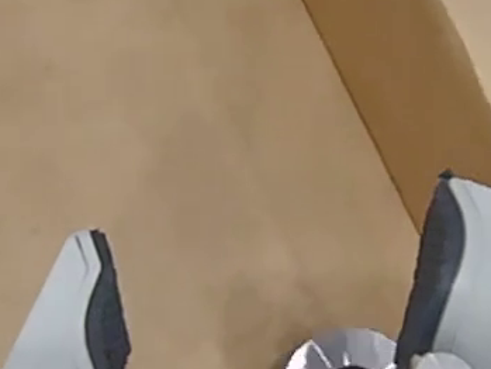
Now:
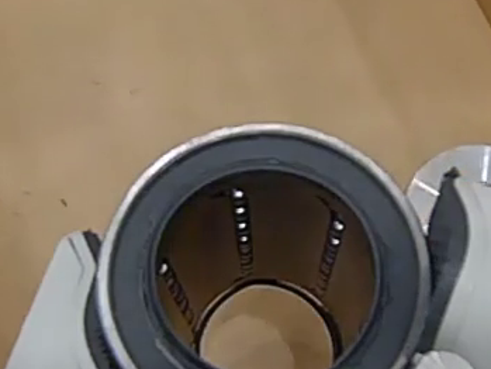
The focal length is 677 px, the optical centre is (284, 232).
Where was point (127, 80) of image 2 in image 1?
[26, 219]
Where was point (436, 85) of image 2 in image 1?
[330, 219]
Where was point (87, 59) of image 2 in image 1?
out of view
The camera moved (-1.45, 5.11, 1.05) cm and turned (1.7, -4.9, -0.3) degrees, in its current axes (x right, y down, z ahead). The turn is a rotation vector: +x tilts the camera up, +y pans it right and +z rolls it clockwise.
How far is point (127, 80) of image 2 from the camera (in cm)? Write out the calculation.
Match in image 1: (26, 219)
Lens distortion: small
With the camera's turn undone = (26, 219) rotated by (-1.7, 4.9, 0.3) degrees = (90, 238)
Disparity in y = 238 - 80 = 158 px
Pixels from centre = 238 - 232 = 6 px
Depth = (focal length * move down - pixels from centre * move ahead) / disparity = (677 * 5.11 - 6 * 1.05) / 158 = (3459.47 - 6.3) / 158 = 3453.17 / 158 = 21.9 cm
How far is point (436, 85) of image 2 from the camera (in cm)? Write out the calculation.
Match in image 1: (330, 219)
Lens distortion: small
With the camera's turn undone = (330, 219) rotated by (-1.7, 4.9, 0.3) degrees = (389, 239)
Disparity in y = 239 - 85 = 154 px
Pixels from centre = 239 - 232 = 7 px
Depth = (focal length * move down - pixels from centre * move ahead) / disparity = (677 * 5.11 - 7 * 1.05) / 154 = (3459.47 - 7.35) / 154 = 3452.12 / 154 = 22.4 cm
